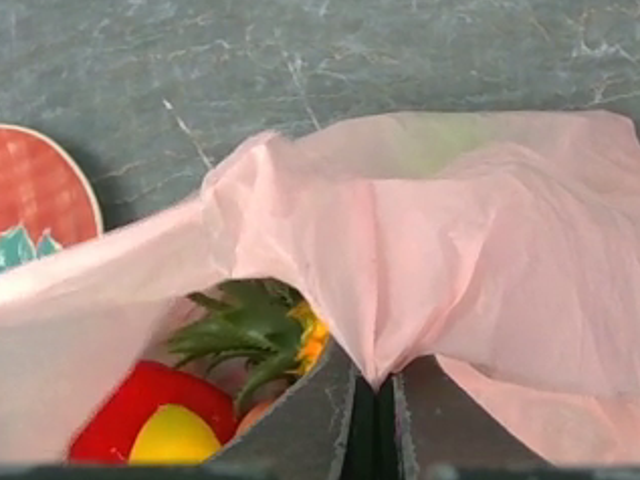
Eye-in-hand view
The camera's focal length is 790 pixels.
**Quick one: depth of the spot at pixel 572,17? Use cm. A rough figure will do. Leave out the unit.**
46

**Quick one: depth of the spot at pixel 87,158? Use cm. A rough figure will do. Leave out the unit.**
57

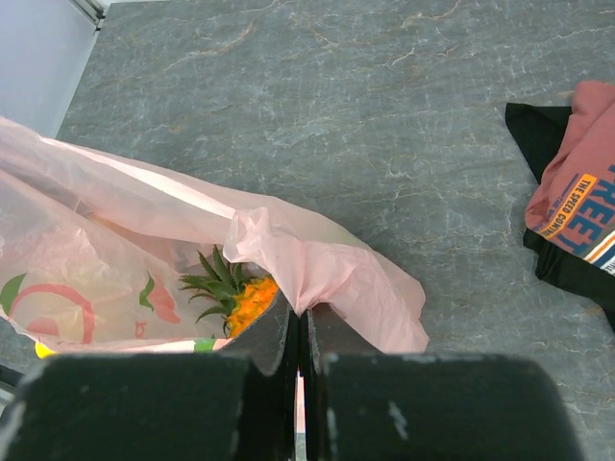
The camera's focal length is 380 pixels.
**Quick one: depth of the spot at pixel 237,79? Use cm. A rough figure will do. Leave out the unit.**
62

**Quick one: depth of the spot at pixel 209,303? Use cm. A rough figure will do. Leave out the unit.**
45

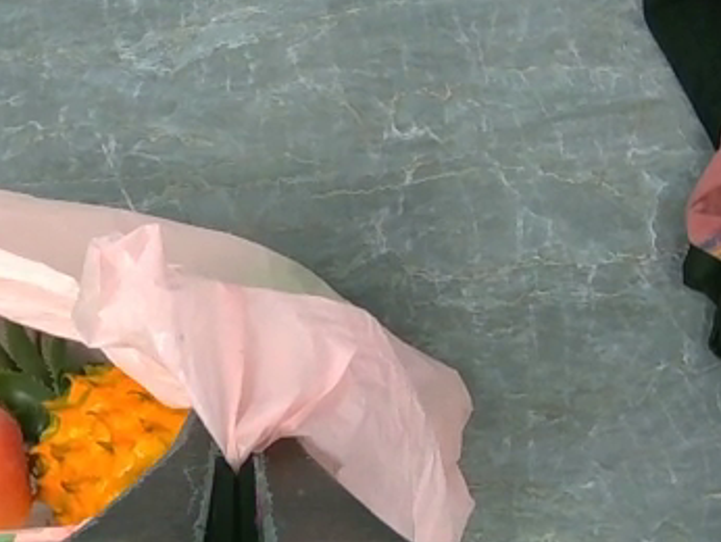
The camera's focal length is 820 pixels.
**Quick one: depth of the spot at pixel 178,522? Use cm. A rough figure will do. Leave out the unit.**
8

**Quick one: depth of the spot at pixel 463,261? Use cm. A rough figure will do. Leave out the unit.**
47

